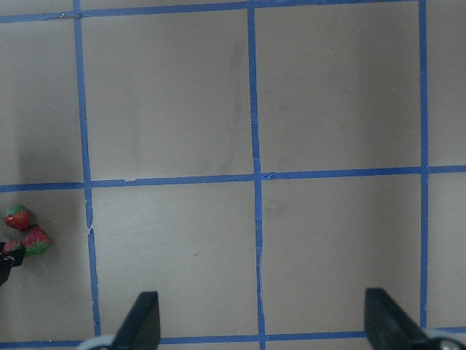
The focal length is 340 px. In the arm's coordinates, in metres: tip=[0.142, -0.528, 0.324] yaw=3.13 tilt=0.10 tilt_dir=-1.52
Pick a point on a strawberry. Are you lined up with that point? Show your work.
Strawberry: at (17, 215)
Going straight down, the gripper lands at: (246, 214)
Error right in the image ≈ -0.316 m
Error up in the image ≈ 0.008 m
Image right, in the arm's axes = (cos(yaw), sin(yaw)) = (cos(3.13), sin(3.13)) = (-1.000, 0.012)
Image up, in the arm's axes = (-sin(yaw), cos(yaw)) = (-0.012, -1.000)
Move = error right · image right + error up · image up = -0.316 · (-1.000, 0.012) + 0.008 · (-0.012, -1.000) = (0.316, -0.012) m
Goal = tip + move = (0.142, -0.528) + (0.316, -0.012) = (0.458, -0.540) m
Distance to move = √(0.316² + (-0.012)²) = 0.316 m
Lined up (within 0.02 m)? 0.316 ≥ 0.02, so no
